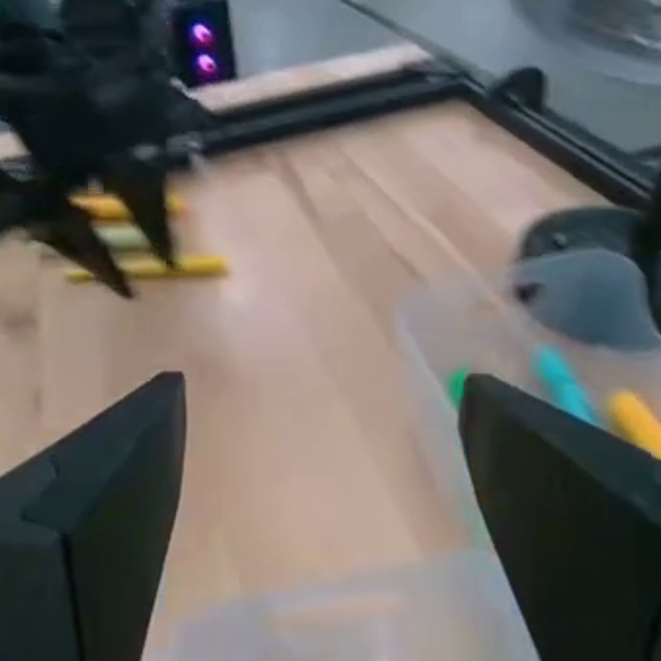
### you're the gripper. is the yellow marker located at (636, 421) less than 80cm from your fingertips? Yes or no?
yes

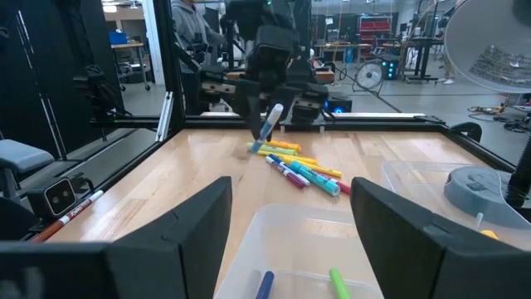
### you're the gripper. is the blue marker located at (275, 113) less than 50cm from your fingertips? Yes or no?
yes

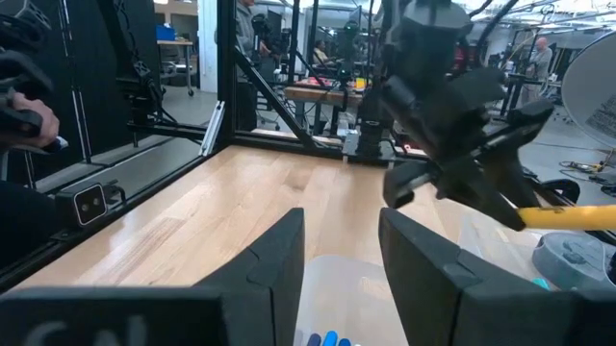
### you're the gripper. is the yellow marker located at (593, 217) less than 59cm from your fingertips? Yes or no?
yes

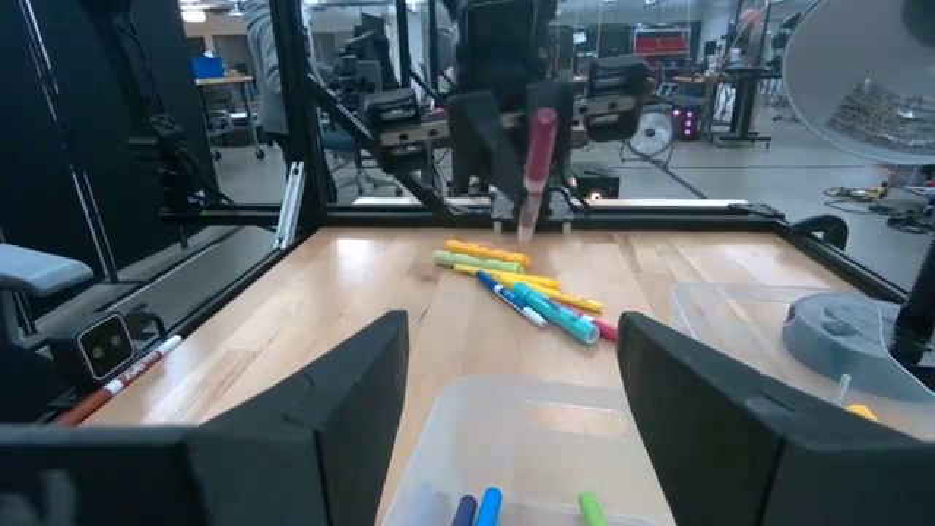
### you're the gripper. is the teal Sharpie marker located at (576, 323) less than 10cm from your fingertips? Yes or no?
no

